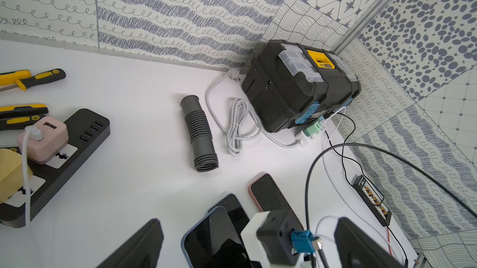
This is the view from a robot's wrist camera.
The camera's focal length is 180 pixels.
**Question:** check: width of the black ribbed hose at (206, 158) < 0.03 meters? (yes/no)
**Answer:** no

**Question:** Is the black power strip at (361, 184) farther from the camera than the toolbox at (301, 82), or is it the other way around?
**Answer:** The black power strip, it's more distant.

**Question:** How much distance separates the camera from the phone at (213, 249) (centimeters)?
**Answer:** Roughly 30.9 centimeters.

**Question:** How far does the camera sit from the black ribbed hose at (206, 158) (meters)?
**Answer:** About 0.360 meters from the camera.

